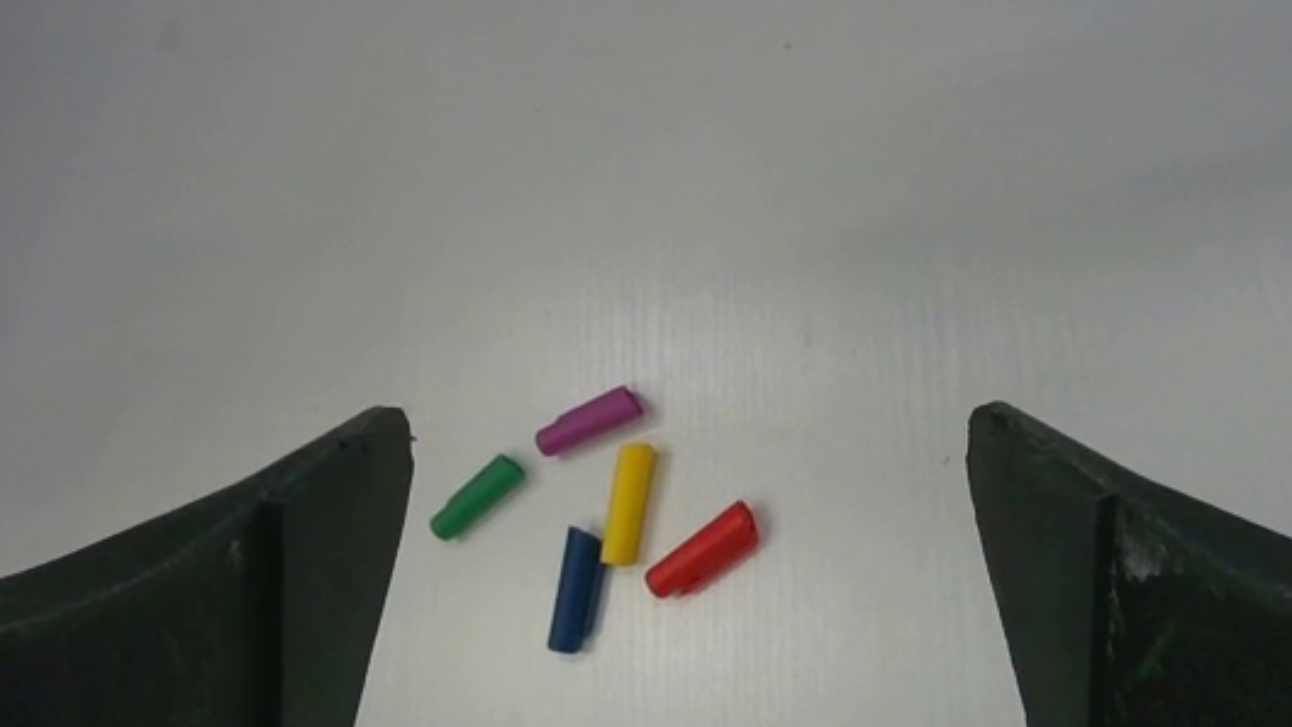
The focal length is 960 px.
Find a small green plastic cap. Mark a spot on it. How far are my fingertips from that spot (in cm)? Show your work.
Where the fingertips would meet: at (686, 424), depth ≈ 15.0 cm
Small green plastic cap: at (500, 474), depth ≈ 35.3 cm
Ahead = object depth - fingertip depth = 35.3 - 15.0 = 20.3 cm
Right of the fingertips ≈ -7.0 cm
Down from the fingertips ≈ 4.0 cm
Distance = √(ahead² + right² + down²) = √(20.3² + (-7.0)² + 4.0²) = 21.8 cm
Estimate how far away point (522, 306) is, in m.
0.38
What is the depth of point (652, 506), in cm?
32.8
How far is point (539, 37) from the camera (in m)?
0.41
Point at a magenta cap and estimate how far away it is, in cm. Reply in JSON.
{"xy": [605, 413], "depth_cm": 33.7}
